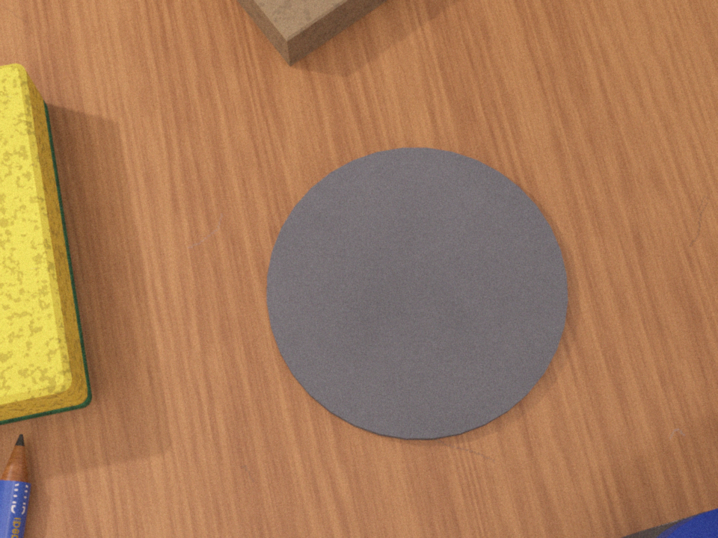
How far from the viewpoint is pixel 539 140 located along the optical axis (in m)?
0.435

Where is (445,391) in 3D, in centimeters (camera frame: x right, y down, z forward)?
(2.8, 4.0, 40.7)

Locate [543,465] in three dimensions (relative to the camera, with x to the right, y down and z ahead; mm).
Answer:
(60, 64, 404)

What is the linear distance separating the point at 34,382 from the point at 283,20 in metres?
0.147

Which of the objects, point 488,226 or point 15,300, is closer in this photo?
point 15,300

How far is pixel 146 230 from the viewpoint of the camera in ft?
1.397

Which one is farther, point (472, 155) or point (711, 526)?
point (472, 155)

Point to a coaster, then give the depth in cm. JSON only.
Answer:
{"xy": [416, 294], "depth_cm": 41.6}

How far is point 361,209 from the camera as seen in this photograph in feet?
1.391

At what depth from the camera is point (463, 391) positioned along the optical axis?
40.7cm

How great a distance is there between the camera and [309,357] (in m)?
0.410

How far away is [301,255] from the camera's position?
1.376 ft

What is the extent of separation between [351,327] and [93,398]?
89mm

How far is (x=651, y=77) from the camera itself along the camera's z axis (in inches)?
17.40

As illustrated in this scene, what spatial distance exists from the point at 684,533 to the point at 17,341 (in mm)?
207

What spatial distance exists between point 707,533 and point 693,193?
0.170 m

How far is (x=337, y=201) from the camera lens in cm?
42.5

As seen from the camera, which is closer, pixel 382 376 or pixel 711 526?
pixel 711 526
